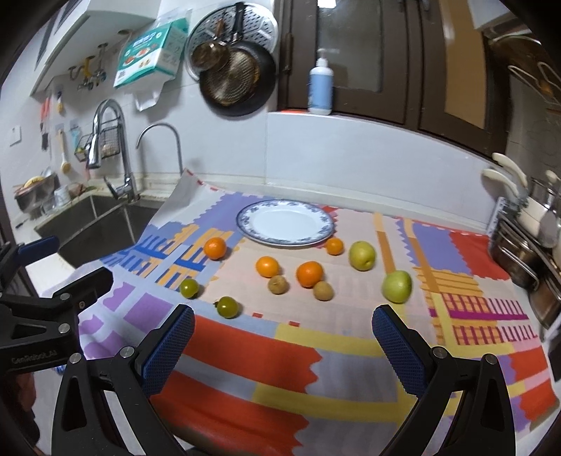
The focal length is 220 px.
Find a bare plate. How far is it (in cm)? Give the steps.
Pixel: (244, 214)
Edge pixels: (236, 221), (334, 227)
Span in pixels = sqrt((334 - 236)^2 + (227 - 221)^2) = 98 px
Actual span ≈ 21.3 cm
Distance from the camera = focal length * actual span / span in pixels = 220 * 21.3 / 98 = 47.8 cm
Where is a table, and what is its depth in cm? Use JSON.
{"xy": [244, 351], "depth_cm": 22.3}
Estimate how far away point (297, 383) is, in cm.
19.2
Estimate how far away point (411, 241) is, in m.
0.446
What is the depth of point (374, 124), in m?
0.436
